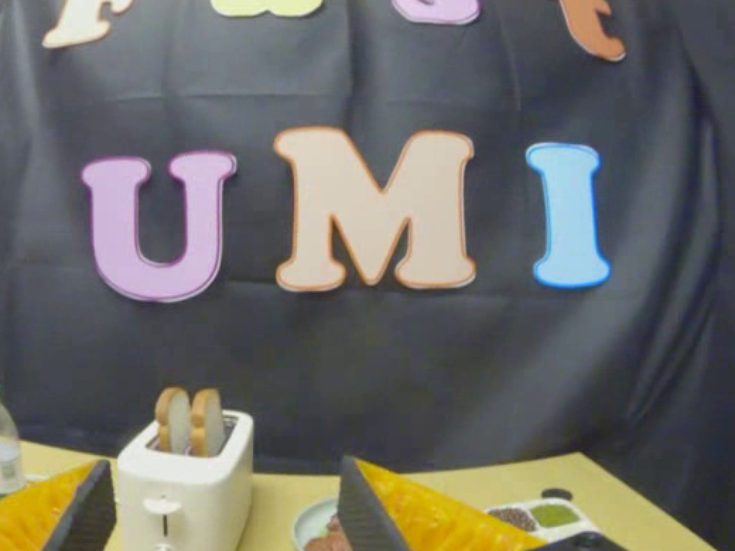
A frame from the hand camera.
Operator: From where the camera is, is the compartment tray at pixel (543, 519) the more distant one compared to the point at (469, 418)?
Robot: No.
